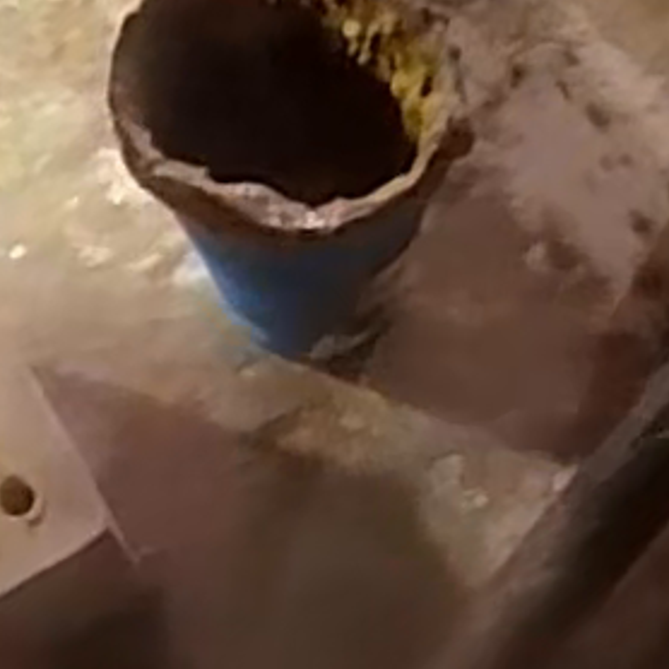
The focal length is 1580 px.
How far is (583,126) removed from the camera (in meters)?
0.540

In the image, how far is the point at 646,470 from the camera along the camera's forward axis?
0.461 metres

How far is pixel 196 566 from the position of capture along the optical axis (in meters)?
0.494

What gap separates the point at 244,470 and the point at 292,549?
3.1 centimetres

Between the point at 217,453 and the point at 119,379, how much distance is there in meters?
0.041

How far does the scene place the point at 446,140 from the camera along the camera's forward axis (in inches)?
15.52

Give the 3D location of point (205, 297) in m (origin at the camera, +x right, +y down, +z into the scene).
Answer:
(-0.042, -0.012, 0.524)

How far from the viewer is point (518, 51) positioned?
547mm

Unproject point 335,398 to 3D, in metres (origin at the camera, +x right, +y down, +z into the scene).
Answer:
(0.000, 0.021, 0.508)

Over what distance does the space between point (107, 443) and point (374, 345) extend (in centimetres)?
9.2

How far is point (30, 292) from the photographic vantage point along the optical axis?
20.65 inches

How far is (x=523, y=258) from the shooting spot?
1.730 ft

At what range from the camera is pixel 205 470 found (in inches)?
19.86

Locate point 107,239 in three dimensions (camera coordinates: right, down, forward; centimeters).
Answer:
(-7.5, -3.1, 53.0)

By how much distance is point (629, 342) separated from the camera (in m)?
0.513

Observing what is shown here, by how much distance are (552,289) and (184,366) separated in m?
0.123

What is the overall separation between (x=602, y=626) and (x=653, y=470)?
0.051 metres

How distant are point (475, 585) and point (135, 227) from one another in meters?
0.164
